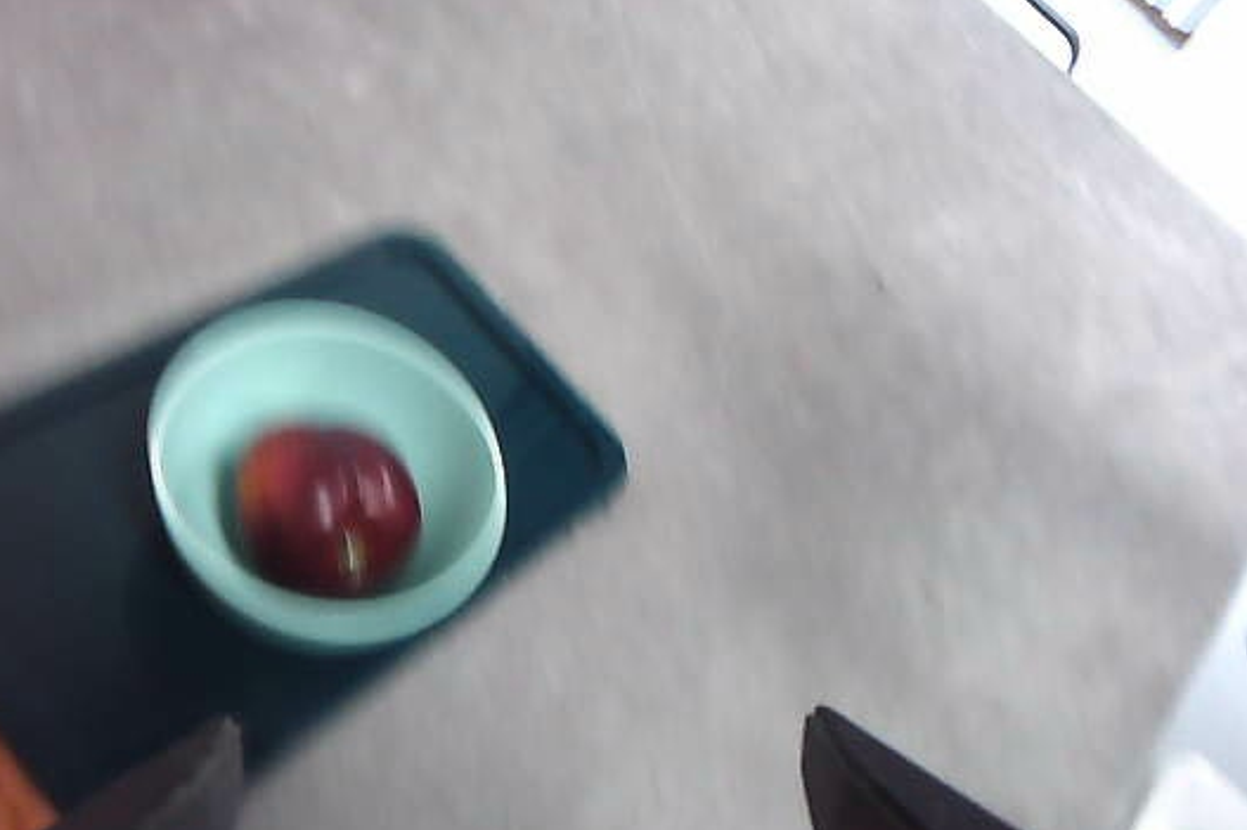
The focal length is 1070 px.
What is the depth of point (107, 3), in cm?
52.5
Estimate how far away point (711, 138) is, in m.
0.64
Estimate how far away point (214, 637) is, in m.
0.38
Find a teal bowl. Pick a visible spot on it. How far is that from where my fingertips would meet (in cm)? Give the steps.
Where the fingertips would meet: pixel (534, 744), depth ≈ 12.3 cm
Teal bowl: pixel (285, 360), depth ≈ 40.5 cm
Forward = object depth - fingertip depth = 40.5 - 12.3 = 28.2 cm
Right of the fingertips ≈ -9.2 cm
Down from the fingertips ≈ -7.7 cm
Total distance = √(forward² + right² + down²) = √(28.2² + (-9.2)² + (-7.7)²) = 30.6 cm
